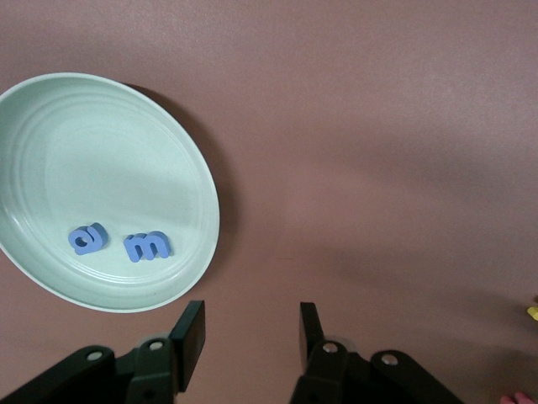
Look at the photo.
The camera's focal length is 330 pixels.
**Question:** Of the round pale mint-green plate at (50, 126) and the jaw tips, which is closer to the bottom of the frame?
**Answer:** The jaw tips

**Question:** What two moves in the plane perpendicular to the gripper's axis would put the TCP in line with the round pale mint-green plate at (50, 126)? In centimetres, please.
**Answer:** Left by 16.6 centimetres, up by 11.6 centimetres

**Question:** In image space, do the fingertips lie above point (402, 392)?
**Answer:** Yes

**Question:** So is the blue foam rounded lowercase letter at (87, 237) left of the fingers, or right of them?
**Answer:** Left

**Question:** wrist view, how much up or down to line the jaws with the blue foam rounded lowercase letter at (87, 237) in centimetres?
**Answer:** Up by 2.4 centimetres

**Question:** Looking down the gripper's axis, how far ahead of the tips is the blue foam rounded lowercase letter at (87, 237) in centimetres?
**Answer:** 11.8 centimetres

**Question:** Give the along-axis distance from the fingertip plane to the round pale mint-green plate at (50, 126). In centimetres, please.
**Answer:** 10.3 centimetres

